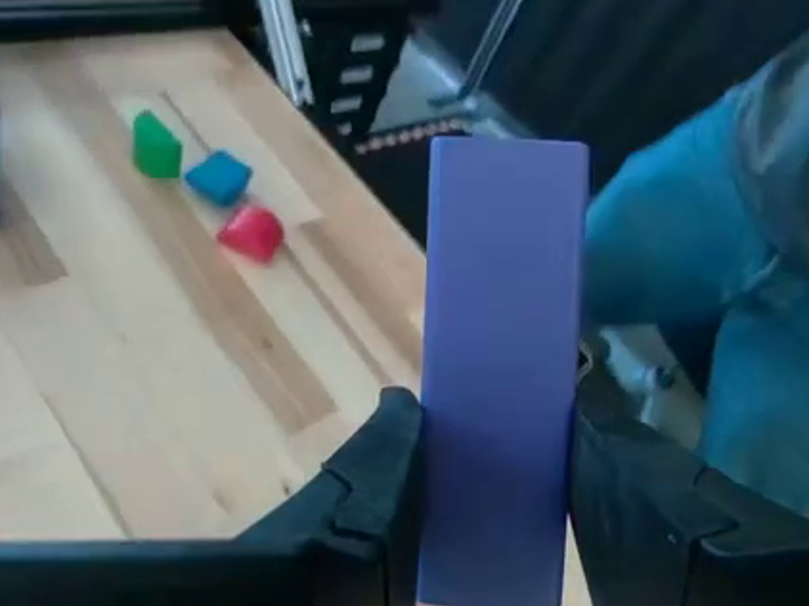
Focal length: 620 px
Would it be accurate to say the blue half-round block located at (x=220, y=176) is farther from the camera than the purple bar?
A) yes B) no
A
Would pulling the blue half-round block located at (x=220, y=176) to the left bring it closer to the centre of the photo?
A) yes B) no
B
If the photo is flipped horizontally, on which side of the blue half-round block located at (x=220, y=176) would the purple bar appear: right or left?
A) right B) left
B
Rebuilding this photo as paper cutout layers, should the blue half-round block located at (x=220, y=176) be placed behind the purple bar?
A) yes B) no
A
